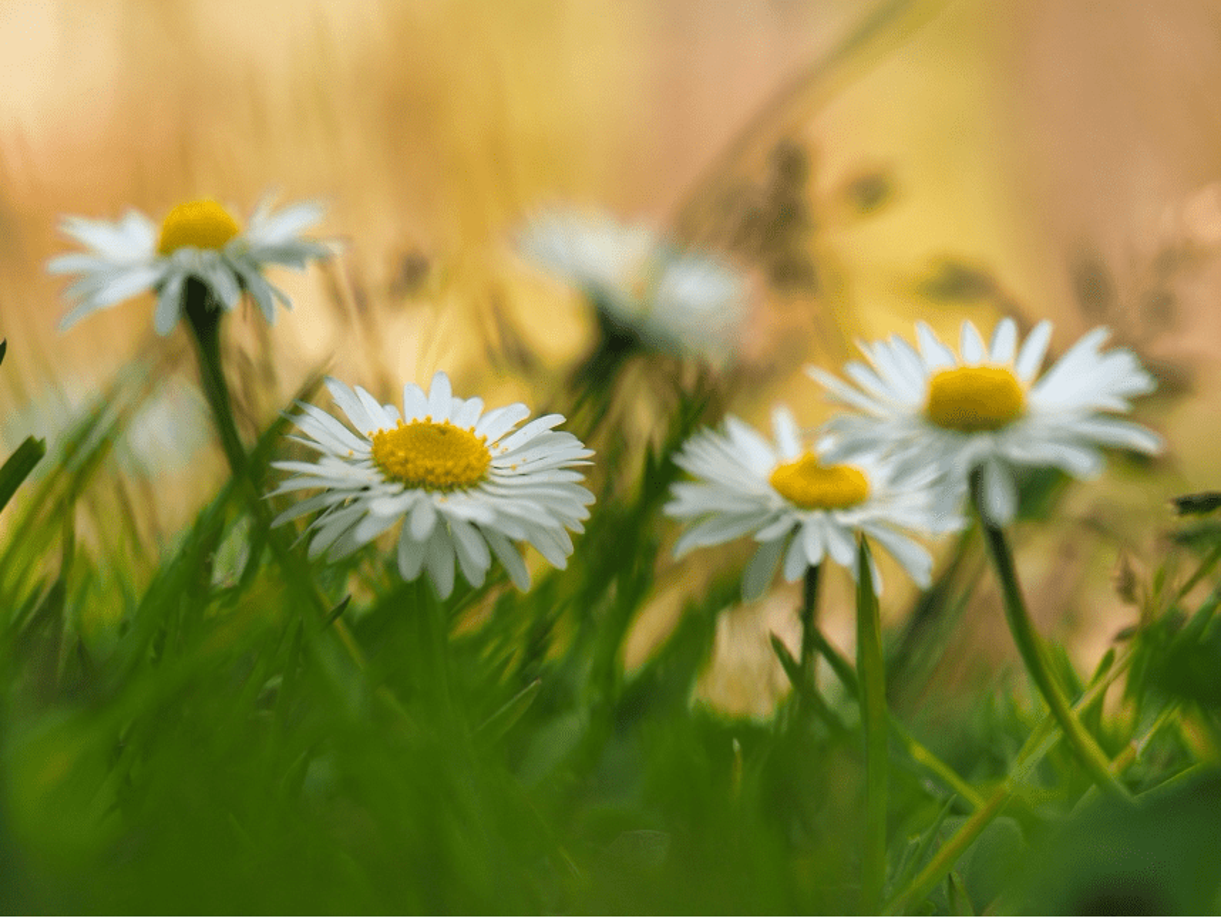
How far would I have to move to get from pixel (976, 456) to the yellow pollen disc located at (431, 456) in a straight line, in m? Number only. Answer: 0.037
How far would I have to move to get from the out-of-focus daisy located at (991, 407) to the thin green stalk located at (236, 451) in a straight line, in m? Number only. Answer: 0.054
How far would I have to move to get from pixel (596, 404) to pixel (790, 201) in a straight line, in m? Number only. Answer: 0.025
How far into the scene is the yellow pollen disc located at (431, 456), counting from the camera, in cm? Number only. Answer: 10.0
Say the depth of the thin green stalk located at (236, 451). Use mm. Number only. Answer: 107
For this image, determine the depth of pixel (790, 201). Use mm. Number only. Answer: 129
